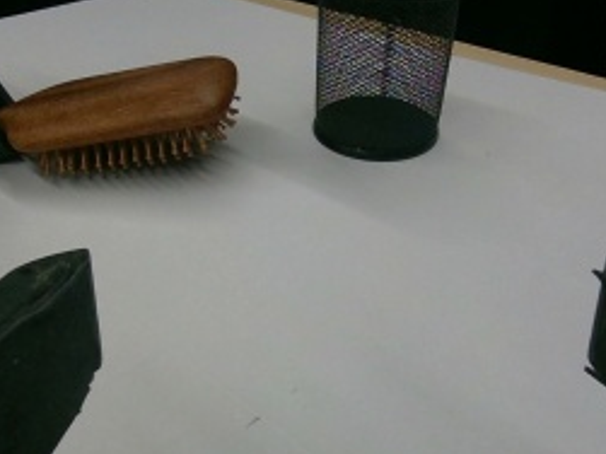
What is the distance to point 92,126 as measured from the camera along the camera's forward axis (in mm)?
272

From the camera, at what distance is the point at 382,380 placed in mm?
198

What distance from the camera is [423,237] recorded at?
0.870ft

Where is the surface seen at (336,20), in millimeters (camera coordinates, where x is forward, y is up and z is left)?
(287, 112, -18)

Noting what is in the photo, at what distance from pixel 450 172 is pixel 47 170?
23.7 cm

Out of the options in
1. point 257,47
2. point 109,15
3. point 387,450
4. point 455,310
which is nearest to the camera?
point 387,450

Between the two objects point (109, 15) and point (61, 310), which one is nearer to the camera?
point (61, 310)

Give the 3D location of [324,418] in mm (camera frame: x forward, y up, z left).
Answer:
(185, -68, -8)

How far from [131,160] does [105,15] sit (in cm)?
34.1

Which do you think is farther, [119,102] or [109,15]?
[109,15]

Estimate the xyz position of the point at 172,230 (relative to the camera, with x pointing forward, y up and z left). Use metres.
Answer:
(0.269, -0.002, 0.067)

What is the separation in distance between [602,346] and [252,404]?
0.435ft

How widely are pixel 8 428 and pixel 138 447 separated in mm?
128

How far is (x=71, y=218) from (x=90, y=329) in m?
0.218

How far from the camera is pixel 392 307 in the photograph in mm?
227

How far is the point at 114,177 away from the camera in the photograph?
12.12 inches

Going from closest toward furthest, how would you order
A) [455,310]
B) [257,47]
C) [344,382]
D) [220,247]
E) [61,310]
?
[61,310]
[344,382]
[455,310]
[220,247]
[257,47]

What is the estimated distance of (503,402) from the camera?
19.0 centimetres

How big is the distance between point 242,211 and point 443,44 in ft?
0.475

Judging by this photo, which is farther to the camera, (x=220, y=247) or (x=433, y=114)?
(x=433, y=114)

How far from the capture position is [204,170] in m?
0.315

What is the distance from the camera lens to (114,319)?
8.68 inches

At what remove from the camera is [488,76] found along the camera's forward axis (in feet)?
1.431
